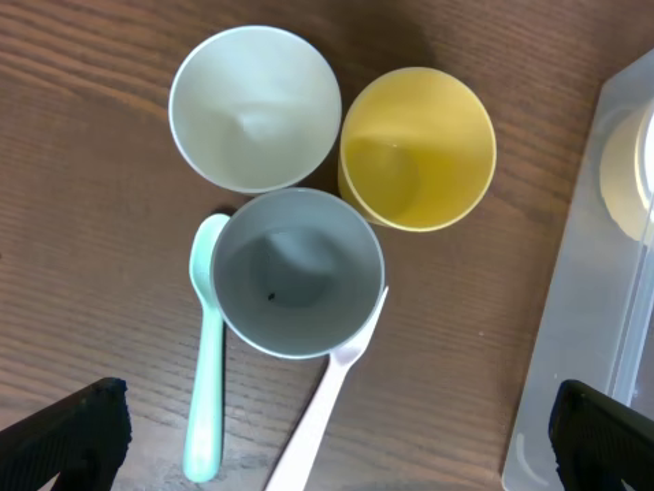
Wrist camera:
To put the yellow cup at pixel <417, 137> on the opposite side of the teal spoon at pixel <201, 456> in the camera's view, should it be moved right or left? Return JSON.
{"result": "left"}

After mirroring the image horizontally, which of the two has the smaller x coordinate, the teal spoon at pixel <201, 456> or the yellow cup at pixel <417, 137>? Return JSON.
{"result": "the yellow cup"}

